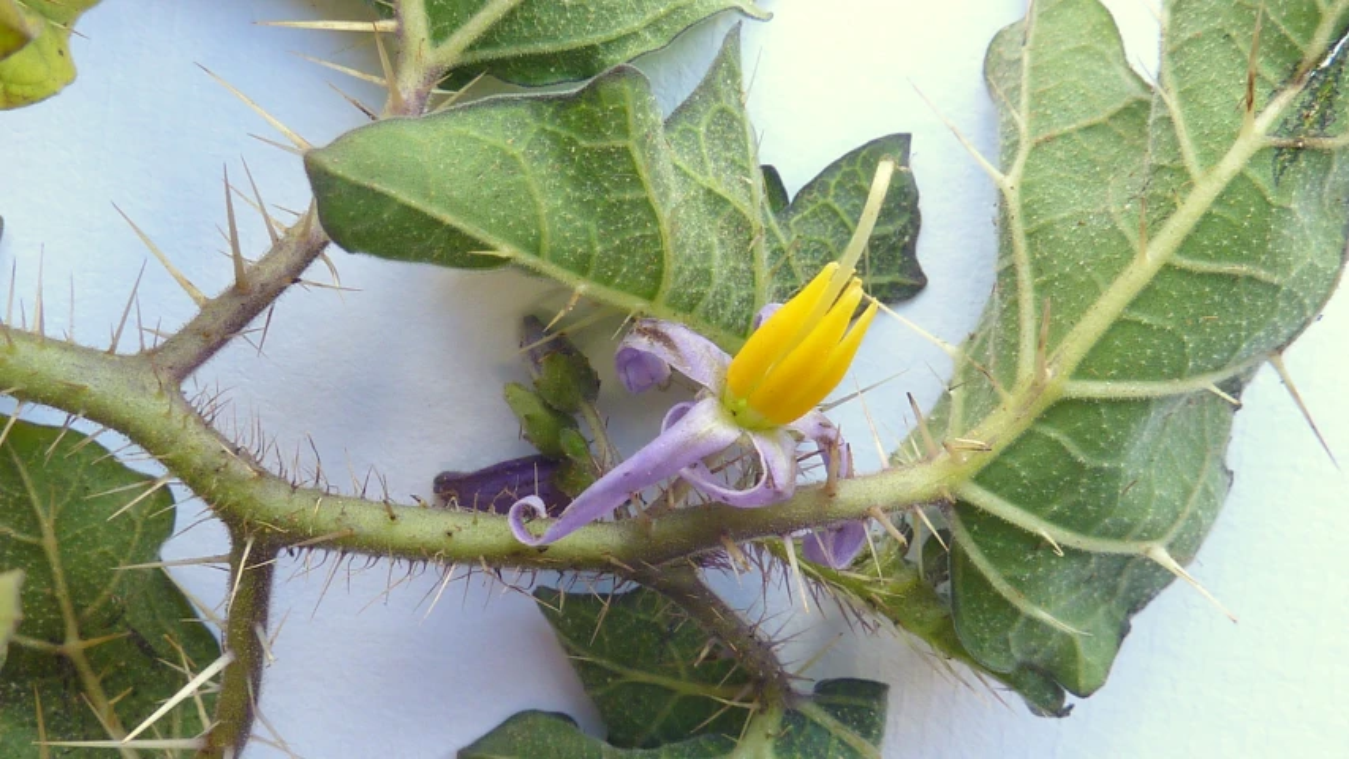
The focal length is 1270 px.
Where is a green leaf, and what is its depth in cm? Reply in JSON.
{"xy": [609, 198], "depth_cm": 6.3}
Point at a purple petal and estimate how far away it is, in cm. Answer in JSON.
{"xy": [636, 472], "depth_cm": 5.7}
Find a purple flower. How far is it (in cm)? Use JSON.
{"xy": [744, 400], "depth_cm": 5.9}
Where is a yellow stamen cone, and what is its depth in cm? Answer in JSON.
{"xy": [805, 361], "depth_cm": 5.7}
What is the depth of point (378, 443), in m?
0.078
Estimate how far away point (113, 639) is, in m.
0.070
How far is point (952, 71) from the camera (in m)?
0.082
